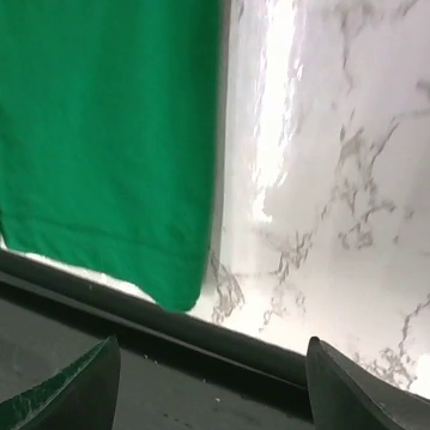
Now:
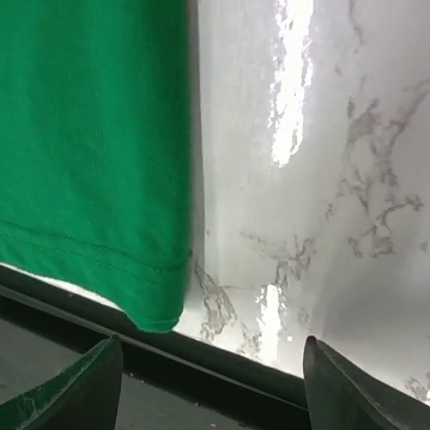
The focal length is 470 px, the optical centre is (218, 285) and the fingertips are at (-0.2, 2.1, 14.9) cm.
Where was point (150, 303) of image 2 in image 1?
[173, 287]
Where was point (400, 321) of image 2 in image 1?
[378, 300]
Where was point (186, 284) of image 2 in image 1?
[203, 272]
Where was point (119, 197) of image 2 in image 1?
[152, 198]
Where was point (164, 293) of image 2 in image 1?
[186, 279]
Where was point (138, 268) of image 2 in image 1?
[165, 258]
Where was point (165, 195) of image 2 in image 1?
[193, 197]
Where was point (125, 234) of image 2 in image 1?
[155, 229]
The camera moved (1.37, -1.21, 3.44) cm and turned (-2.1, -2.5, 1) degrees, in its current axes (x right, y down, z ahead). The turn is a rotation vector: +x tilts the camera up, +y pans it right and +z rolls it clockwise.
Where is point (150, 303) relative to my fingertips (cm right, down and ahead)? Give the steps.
In image 1: (173, 287)
Lens distortion: small
Without the rotation = (173, 287) rotated by (2.1, 2.5, -1) degrees = (193, 270)
Parallax in x = 193 - 150 = 43 px
Pixels from centre = 193 - 218 = -25 px
Depth = (focal length * move right - pixels from centre * move ahead) / parallax = (470 * 1.37 - (-25) * 3.44) / 43 = (643.9 - (-86)) / 43 = 729.9 / 43 = 17.0 cm
Right of the camera = (x - centre x) * depth / focal length = (150 - 218) * 17.0 / 470 = -2.5 cm
Down from the camera = (y - centre y) * depth / focal length = (303 - 285) * 17.0 / 470 = 0.7 cm
From the fingertips = (right, down, depth) - fingertips = (-2.5, 0.7, 17.0) - (-0.2, 2.1, 14.9) = (-2.3, -1.4, 2.1) cm
Between the fingers? no
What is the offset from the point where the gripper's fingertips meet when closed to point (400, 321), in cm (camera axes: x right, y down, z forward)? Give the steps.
In image 1: (378, 300)
Lens distortion: small
Without the rotation = (378, 300) rotated by (2.1, 2.5, -1) degrees = (401, 280)
Parallax in y = 280 - 321 = -41 px
Pixels from centre = 280 - 285 = -5 px
Depth = (focal length * move down - pixels from centre * move ahead) / parallax = (470 * (-1.21) - (-5) * 3.44) / (-41) = (-568.7 - (-17.2)) / (-41) = -551.5 / (-41) = 13.5 cm
Right of the camera = (x - centre x) * depth / focal length = (400 - 218) * 13.5 / 470 = 5.2 cm
Down from the camera = (y - centre y) * depth / focal length = (321 - 285) * 13.5 / 470 = 1.0 cm
From the fingertips = (right, down, depth) - fingertips = (5.2, 1.0, 13.5) - (-0.2, 2.1, 14.9) = (5.4, -1.1, -1.4) cm
Between the fingers? no
